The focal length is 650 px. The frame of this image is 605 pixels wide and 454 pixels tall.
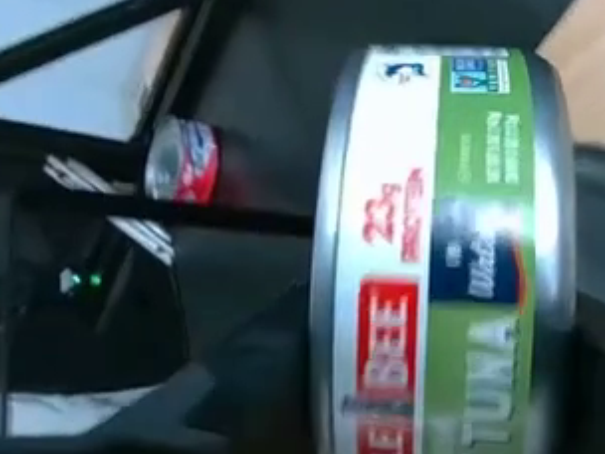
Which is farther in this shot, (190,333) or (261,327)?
(190,333)

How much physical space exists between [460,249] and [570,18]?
0.14 metres

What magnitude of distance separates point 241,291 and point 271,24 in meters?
0.20

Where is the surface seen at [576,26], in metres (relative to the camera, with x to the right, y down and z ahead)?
(0.081, -0.059, 0.180)

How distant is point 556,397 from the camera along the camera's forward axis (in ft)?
0.27

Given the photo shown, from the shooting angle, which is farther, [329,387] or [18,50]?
[18,50]

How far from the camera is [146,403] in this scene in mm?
68

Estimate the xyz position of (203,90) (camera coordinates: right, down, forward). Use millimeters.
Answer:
(-86, -123, 588)

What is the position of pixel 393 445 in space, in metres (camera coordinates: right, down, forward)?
(0.012, 0.029, 0.087)

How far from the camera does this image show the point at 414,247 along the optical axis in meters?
0.08

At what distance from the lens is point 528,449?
0.271 feet

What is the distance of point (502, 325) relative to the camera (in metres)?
0.08

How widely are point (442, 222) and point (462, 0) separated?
249 millimetres

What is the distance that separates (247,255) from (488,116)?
394 mm

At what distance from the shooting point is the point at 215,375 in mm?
72

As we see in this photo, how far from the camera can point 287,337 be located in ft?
0.27

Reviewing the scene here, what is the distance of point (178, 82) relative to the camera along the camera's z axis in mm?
641

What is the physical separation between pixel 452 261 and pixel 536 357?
0.62 inches

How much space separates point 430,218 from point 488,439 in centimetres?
3.0

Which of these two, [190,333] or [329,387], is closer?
[329,387]

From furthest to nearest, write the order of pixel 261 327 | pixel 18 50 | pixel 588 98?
1. pixel 18 50
2. pixel 588 98
3. pixel 261 327

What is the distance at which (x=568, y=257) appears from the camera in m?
0.08

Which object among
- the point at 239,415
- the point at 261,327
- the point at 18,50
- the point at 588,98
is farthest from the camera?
the point at 18,50
